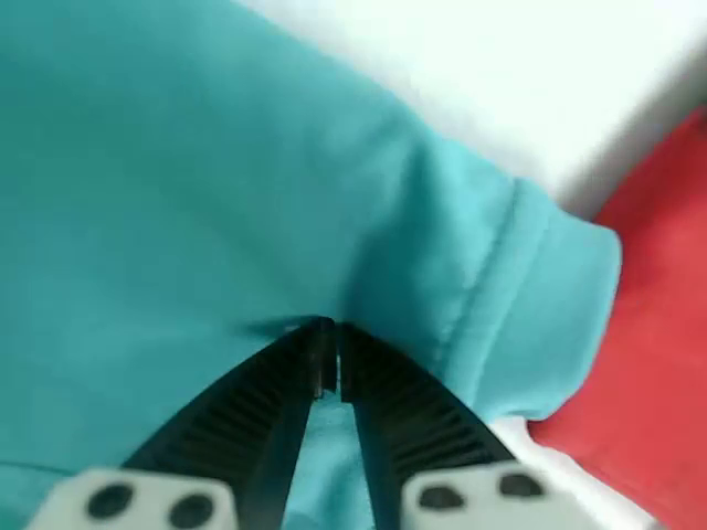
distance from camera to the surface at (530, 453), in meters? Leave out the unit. 0.143
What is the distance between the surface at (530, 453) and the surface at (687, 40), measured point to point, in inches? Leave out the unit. 4.5
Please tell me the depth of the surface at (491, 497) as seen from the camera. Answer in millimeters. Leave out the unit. 73
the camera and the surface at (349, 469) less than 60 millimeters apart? nope
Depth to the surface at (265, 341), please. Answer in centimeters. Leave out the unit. 12.8
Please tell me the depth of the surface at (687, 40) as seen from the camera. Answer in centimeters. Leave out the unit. 12.1
